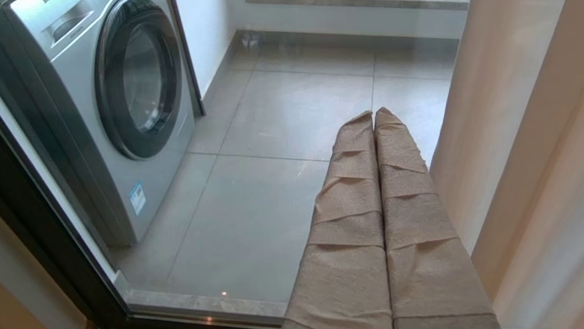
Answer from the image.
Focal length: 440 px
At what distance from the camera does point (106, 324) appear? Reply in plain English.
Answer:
Depth: 3.9 feet.
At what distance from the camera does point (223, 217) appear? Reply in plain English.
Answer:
Depth: 4.6 feet.
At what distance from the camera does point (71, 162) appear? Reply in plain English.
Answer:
Depth: 3.6 feet.
